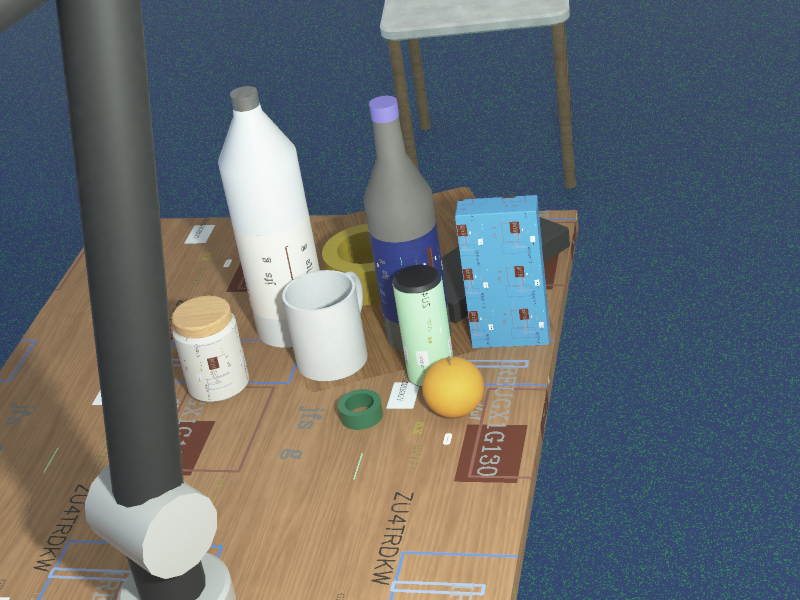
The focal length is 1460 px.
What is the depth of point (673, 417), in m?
2.792
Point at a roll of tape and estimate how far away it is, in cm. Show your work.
Position in the image: (361, 416)
Opposite edges: (339, 413), (381, 405)
Size in the image = √((381 - 339)² + (413 - 405)²) = 43 px
Real size ≈ 4.6 cm
Depth = focal length × real size / size in the image = 1460 × 4.6 / 43 = 156.2 cm
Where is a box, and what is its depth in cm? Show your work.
Position in the image: (503, 271)
Opposite edges: (463, 276), (543, 268)
Size in the image = √((543 - 463)² + (276 - 268)²) = 80 px
Real size ≈ 8.9 cm
Depth = focal length × real size / size in the image = 1460 × 8.9 / 80 = 162.4 cm
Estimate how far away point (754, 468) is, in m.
2.642
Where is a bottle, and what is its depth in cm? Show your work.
Position in the image: (398, 213)
Opposite edges: (368, 227), (434, 216)
Size in the image = √((434 - 368)² + (227 - 216)²) = 67 px
Real size ≈ 7.3 cm
Depth = focal length × real size / size in the image = 1460 × 7.3 / 67 = 159.1 cm
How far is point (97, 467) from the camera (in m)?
1.579
